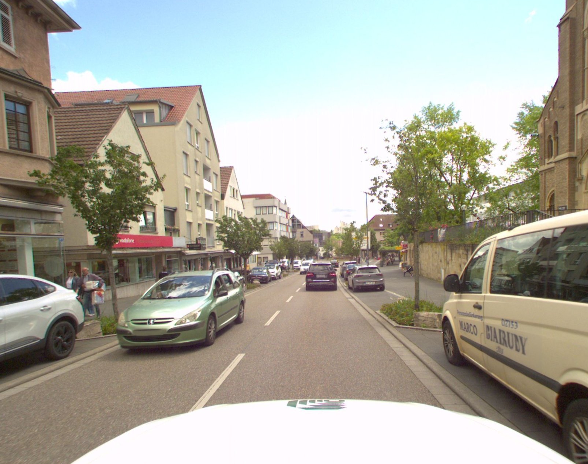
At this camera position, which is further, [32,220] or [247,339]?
[32,220]

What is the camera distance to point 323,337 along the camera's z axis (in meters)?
7.30

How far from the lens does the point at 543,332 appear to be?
2.50m

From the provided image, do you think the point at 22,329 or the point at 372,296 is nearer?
the point at 22,329

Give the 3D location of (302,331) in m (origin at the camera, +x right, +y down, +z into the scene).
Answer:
(0.21, 2.25, 7.89)

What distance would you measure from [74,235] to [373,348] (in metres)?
15.8

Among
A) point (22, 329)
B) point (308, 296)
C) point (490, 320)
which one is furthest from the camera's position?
point (308, 296)

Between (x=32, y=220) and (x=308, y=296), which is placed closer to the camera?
(x=32, y=220)

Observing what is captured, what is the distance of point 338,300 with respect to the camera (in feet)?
49.5

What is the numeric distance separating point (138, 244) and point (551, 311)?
66.0ft

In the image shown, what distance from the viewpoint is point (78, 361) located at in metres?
6.36

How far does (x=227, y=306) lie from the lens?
8.26 m

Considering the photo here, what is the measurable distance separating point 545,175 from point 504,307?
83.4 ft

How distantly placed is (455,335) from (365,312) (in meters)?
6.42

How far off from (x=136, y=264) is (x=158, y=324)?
1568cm

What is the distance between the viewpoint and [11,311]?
5.50 meters

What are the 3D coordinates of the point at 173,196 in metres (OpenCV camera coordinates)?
(-8.95, -2.54, 27.39)

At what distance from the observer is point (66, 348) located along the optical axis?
6.59m

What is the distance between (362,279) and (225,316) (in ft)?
39.3

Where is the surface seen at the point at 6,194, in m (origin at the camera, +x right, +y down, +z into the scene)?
(-8.51, -1.05, 11.16)

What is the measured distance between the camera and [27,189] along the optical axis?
470 inches

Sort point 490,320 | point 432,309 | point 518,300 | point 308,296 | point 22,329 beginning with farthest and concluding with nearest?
point 308,296 → point 432,309 → point 22,329 → point 490,320 → point 518,300

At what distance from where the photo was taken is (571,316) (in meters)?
2.18
